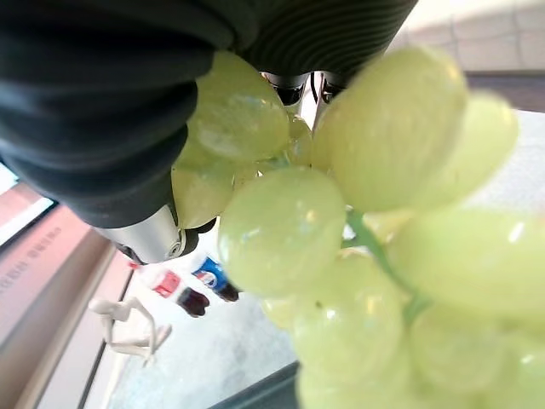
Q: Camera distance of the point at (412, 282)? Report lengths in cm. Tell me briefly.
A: The point at (412, 282) is at a depth of 6.8 centimeters.
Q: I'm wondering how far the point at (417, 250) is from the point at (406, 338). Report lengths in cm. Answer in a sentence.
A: In the real scene, the point at (406, 338) and the point at (417, 250) are separated by 2.1 centimeters, point to point.
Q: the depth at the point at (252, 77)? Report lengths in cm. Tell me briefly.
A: The point at (252, 77) is at a depth of 6.2 centimeters.
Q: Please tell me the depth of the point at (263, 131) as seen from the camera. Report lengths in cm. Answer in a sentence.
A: The point at (263, 131) lies at roughly 6.7 centimeters from the camera.
